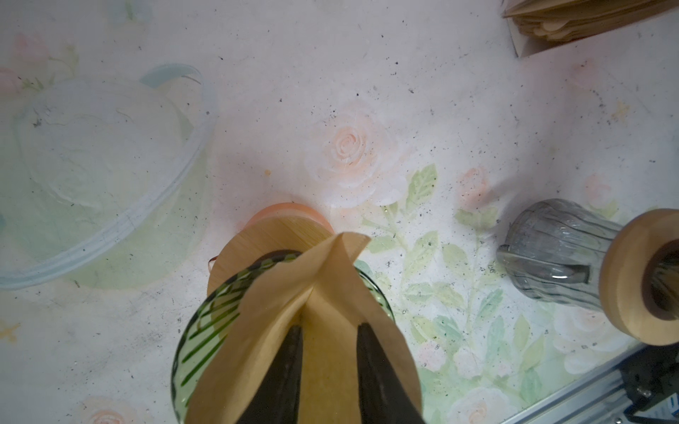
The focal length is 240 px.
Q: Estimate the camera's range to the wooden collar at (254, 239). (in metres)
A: 0.15 m
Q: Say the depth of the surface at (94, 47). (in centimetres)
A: 22 cm
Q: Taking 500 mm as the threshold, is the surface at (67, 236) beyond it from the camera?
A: no
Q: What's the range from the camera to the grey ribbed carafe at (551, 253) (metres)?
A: 0.21 m
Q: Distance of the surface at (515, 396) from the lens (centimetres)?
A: 31 cm
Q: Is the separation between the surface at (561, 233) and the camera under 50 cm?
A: yes
